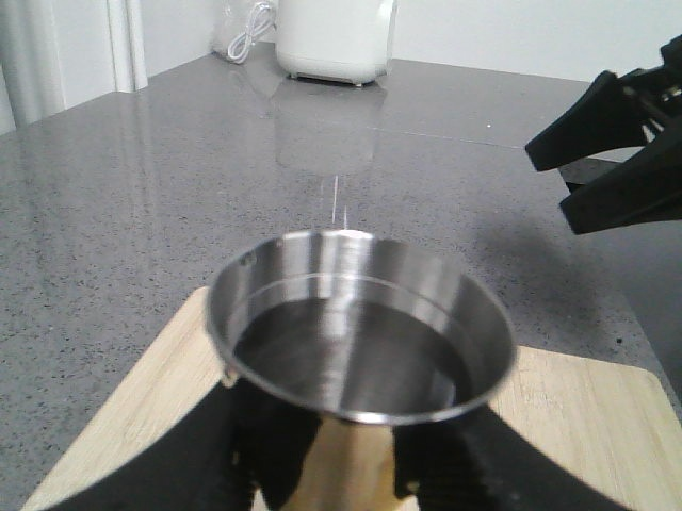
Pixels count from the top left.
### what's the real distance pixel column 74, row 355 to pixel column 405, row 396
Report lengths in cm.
Somewhere around 25 cm.

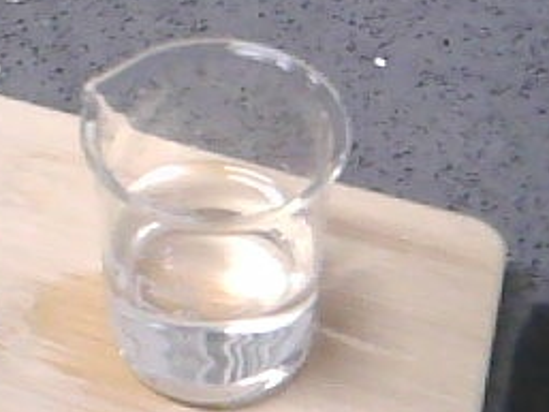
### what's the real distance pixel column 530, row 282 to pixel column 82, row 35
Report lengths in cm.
Somewhere around 15 cm.

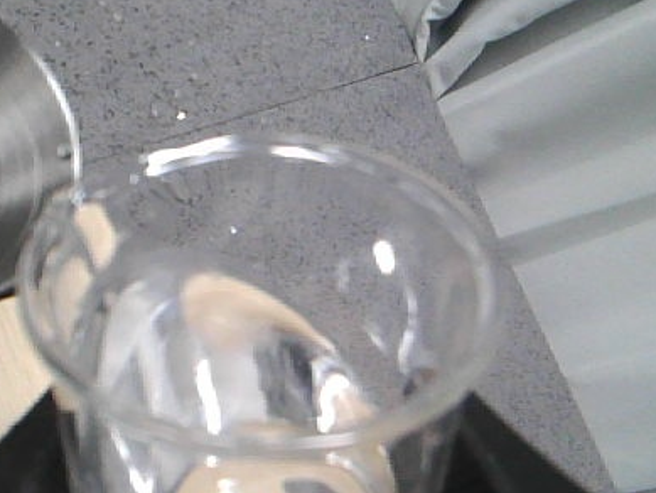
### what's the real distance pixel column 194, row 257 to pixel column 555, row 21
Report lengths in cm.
Somewhere around 44 cm.

